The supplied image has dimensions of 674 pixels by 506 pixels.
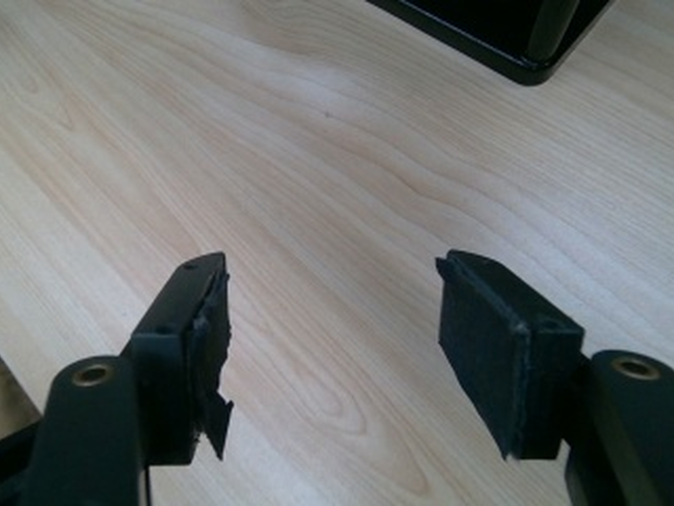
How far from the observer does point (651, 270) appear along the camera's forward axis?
0.710ft

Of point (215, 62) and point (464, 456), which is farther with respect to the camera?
point (215, 62)

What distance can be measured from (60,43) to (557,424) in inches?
14.88

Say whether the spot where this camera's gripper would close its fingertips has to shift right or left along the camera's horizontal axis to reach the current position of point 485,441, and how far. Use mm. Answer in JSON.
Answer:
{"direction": "right", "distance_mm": 66}

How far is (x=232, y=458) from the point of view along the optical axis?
0.218 metres

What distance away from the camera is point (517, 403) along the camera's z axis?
2.90 inches

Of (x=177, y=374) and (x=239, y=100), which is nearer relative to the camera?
(x=177, y=374)

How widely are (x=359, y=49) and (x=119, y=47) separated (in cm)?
16.8

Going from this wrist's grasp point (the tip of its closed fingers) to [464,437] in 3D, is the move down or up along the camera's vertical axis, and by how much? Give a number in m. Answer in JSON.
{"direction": "down", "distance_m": 0.076}

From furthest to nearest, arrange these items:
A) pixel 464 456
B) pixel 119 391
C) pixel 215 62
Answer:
pixel 215 62 → pixel 464 456 → pixel 119 391

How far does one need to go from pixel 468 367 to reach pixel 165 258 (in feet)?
0.672

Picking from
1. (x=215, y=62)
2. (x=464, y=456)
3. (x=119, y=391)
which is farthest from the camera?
(x=215, y=62)

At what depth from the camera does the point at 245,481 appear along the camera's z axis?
21.4 centimetres

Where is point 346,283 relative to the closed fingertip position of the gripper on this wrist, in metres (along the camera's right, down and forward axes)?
(0.005, 0.009, 0.121)

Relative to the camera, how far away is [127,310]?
247mm

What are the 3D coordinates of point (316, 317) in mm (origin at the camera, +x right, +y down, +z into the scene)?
(-11, 32, 231)

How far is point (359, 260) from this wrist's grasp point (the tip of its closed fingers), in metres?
0.124

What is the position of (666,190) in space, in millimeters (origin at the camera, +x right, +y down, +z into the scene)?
(152, -29, 225)

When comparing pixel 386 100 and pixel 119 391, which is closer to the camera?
pixel 119 391

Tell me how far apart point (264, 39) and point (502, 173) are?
166mm

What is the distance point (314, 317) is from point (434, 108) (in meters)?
0.129

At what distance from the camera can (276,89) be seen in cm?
27.1

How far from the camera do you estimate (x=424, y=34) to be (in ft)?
0.870

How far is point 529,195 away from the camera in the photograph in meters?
0.233

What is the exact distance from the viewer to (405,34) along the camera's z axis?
10.51 inches

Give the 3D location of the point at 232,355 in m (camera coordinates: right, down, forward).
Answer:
(-0.054, 0.052, 0.232)

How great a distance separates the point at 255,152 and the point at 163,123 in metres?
0.068
